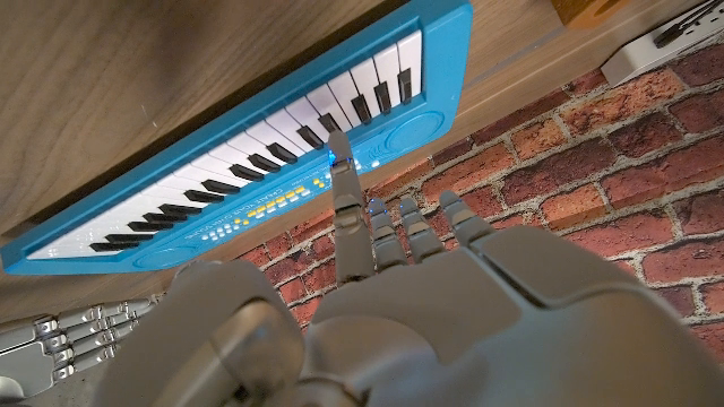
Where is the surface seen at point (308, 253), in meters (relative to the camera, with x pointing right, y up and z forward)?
(-0.147, -0.122, 0.764)

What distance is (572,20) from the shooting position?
0.674ft

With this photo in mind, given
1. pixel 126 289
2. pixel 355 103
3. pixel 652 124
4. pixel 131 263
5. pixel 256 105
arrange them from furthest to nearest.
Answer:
pixel 126 289, pixel 652 124, pixel 131 263, pixel 355 103, pixel 256 105

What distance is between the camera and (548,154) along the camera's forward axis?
495 mm

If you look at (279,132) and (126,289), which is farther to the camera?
(126,289)

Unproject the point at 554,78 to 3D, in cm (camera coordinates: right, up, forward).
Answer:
(35.8, 21.8, 45.5)

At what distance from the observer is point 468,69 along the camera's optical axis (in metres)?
0.293

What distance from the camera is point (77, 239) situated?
22.6 cm

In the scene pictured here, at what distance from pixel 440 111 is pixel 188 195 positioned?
9.67 inches

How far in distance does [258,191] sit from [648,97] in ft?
2.259

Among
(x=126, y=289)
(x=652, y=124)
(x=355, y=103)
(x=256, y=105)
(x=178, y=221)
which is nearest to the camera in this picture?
(x=256, y=105)

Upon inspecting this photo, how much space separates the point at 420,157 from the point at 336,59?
1.440 feet

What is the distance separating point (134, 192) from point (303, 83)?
16.2 centimetres

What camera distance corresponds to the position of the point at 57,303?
50.6 cm

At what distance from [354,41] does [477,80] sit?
242mm

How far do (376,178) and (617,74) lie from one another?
1.570 ft

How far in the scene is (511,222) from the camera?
1.629ft

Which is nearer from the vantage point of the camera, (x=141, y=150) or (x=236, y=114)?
(x=236, y=114)

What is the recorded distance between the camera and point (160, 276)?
0.640m

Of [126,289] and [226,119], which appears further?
[126,289]

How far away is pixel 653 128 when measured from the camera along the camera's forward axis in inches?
17.49

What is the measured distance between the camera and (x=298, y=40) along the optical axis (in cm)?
16.7

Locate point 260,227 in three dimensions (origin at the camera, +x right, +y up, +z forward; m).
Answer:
(-0.227, -0.039, 0.595)
